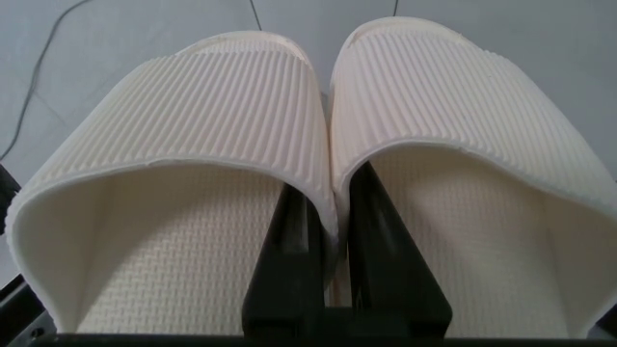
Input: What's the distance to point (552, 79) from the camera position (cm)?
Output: It's 30.1 cm away.
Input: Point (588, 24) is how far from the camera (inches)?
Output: 12.3 in from the camera.
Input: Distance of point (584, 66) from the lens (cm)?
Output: About 30.2 cm from the camera.
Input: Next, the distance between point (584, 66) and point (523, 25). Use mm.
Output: I'd say 70 mm.
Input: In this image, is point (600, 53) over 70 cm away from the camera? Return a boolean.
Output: False
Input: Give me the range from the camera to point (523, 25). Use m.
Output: The depth is 0.324 m.
